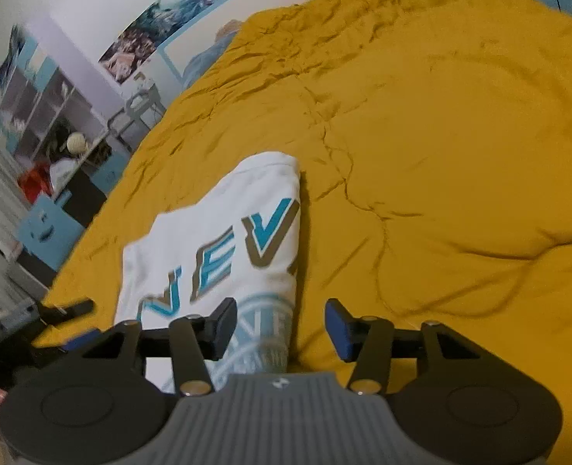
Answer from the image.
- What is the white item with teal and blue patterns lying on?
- A wrinkled mustard-yellow cloth
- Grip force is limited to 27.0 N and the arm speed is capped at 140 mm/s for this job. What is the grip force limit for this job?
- 27.0 N
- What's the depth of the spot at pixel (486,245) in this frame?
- 6.1 in.
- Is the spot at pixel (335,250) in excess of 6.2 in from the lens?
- Yes.
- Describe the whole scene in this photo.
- A wrinkled mustard-yellow cloth covers most of the view, with a crumpled white cloth item with teal and blue patterns lying on it. Two dark gripper fingers reach in from the bottom edge. Blurry clutter, including patterned and blue-grey things, is in the background at the upper left.
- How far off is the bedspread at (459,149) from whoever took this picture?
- 8.5 in.
